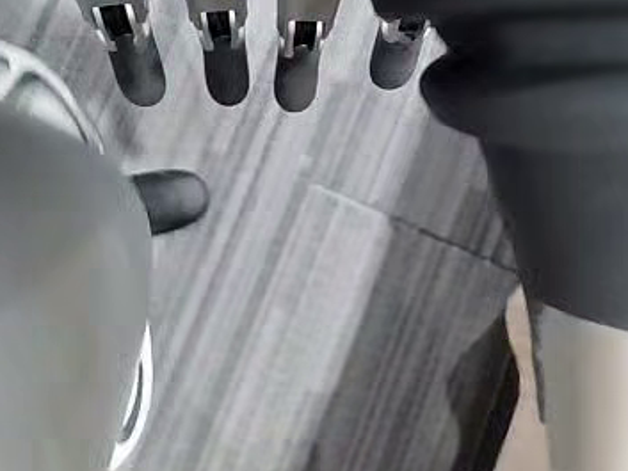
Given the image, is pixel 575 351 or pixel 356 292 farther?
pixel 356 292

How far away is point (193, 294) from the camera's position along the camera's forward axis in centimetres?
56.0

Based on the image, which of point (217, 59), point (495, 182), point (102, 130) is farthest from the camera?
point (102, 130)

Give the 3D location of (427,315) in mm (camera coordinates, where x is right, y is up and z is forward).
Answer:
(124, -87, 613)

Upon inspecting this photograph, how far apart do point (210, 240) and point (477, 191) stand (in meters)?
0.302

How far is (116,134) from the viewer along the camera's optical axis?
53.2 centimetres

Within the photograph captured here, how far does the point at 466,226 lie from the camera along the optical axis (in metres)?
0.616

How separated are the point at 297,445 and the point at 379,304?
0.174 meters

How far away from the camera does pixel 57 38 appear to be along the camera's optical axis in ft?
1.690

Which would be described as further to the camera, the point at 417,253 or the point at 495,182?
the point at 417,253

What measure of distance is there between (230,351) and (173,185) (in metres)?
0.189

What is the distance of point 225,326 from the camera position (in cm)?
56.9

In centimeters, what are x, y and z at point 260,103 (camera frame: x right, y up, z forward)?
(-5.7, 14.1, 56.1)

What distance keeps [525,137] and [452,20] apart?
0.014 meters

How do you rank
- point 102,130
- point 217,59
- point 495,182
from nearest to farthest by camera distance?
1. point 495,182
2. point 217,59
3. point 102,130

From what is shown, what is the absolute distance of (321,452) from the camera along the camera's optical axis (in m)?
0.599

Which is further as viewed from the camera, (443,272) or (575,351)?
(443,272)

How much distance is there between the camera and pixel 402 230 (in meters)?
0.601

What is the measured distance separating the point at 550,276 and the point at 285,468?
22.94 inches

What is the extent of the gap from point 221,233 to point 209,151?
0.087 meters

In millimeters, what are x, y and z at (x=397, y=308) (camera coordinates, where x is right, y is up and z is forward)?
(90, -79, 606)

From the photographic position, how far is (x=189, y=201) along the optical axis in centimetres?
51.2

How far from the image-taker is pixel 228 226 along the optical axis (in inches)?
22.15
